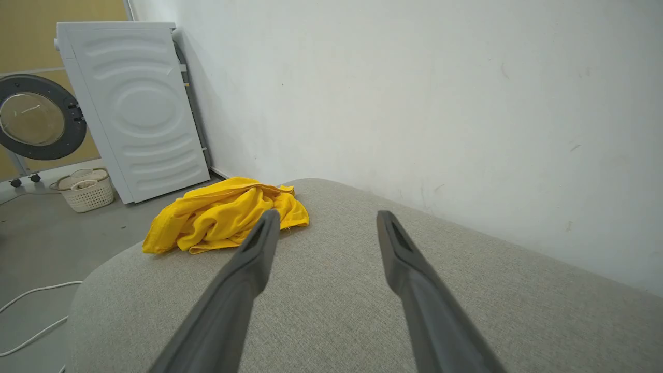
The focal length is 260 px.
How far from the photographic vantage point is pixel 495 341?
0.215 meters

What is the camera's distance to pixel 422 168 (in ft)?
1.855

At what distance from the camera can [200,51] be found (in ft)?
4.099

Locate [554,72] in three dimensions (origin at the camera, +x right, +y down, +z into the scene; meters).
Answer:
(0.324, -0.162, 0.351)

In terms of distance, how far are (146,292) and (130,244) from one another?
39.62 inches

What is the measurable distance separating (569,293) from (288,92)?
0.814 metres

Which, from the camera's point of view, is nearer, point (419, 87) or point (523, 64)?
point (523, 64)

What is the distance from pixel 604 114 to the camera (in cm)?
32.5

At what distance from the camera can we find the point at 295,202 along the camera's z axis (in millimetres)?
422

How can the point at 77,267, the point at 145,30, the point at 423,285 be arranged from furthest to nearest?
the point at 145,30 → the point at 77,267 → the point at 423,285

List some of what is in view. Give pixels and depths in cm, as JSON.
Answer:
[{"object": "garment", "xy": [222, 215], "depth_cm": 34.6}]

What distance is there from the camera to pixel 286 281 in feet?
0.977

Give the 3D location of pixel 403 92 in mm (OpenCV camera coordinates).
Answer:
(157, -196, 539)

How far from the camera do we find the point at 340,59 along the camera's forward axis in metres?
0.632

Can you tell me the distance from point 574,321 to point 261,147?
1.070 meters

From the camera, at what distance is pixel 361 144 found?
2.226 ft

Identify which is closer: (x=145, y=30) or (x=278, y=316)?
(x=278, y=316)

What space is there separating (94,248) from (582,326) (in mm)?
1546
